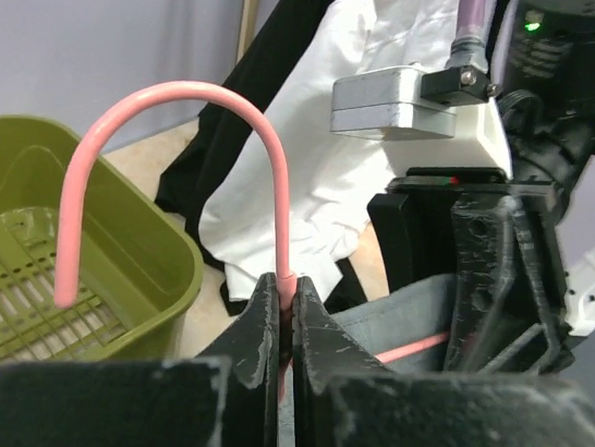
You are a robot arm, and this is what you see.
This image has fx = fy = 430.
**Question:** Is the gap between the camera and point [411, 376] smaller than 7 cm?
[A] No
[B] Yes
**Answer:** [B]

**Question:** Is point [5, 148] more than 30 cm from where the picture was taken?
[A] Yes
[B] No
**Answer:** [A]

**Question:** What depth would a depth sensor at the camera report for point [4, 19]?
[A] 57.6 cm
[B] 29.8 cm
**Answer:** [A]

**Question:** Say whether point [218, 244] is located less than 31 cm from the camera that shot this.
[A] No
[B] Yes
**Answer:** [A]

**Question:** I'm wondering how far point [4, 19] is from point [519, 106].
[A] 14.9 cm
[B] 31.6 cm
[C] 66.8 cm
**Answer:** [C]

